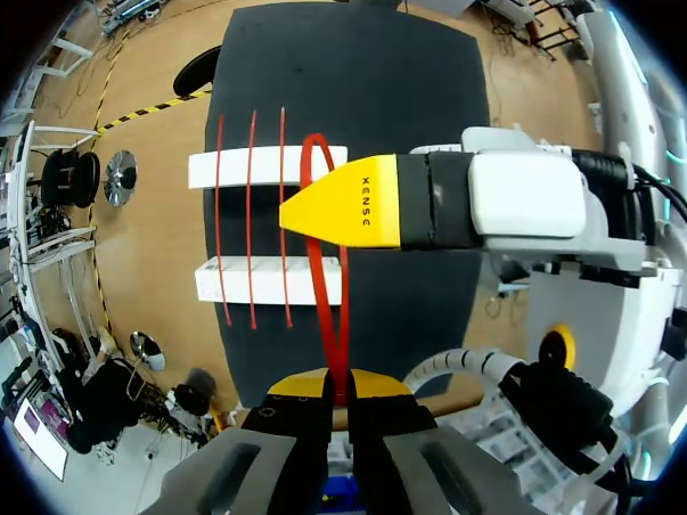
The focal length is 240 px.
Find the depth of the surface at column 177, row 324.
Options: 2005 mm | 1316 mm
1316 mm

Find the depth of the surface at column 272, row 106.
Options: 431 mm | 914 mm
431 mm

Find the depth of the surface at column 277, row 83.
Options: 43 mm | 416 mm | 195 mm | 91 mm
416 mm

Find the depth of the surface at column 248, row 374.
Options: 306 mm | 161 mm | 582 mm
582 mm

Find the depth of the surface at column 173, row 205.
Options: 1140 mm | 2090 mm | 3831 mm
1140 mm

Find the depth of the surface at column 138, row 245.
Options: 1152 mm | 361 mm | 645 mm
1152 mm

